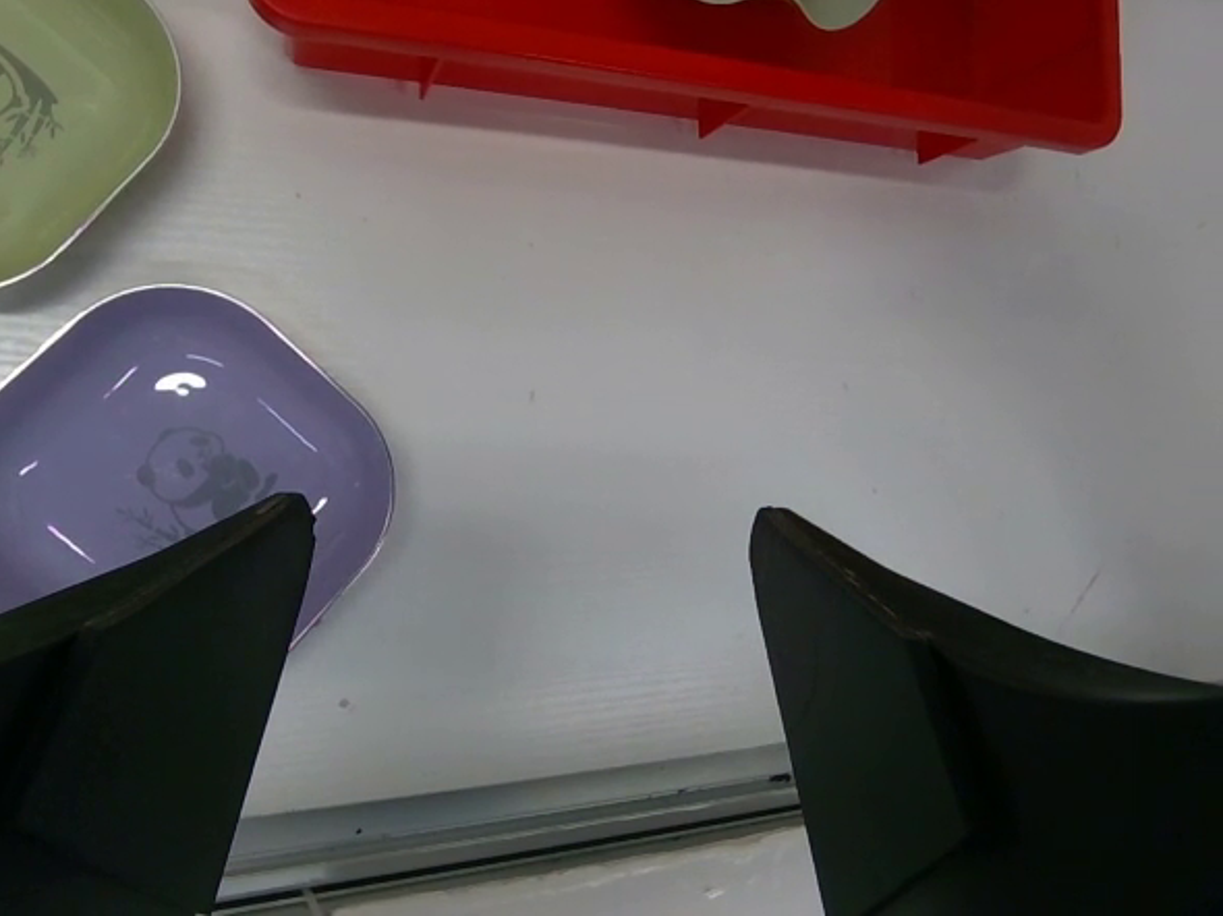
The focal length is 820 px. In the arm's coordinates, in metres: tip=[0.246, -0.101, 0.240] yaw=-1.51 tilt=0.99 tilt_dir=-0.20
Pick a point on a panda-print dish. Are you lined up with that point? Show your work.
Panda-print dish: pixel (171, 409)
Going straight down, the gripper lands at: (365, 492)
Gap right in the picture ≈ -0.078 m
Gap up in the picture ≈ 0.035 m
Picture right, in the arm's axes = (cos(yaw), sin(yaw)) = (cos(-1.51), sin(-1.51)) = (0.061, -0.998)
Picture up, in the arm's axes = (-sin(yaw), cos(yaw)) = (0.998, 0.061)
Move = gap right * picture right + gap up * picture up = -0.078 * (0.061, -0.998) + 0.035 * (0.998, 0.061) = (0.030, 0.080) m
Target = tip + move = (0.246, -0.101) + (0.030, 0.080) = (0.276, -0.021) m
Length of the move = sqrt(0.030^2 + 0.080^2) = 0.085 m
Lined up (within 0.02 m)? 0.085 >= 0.02, so no
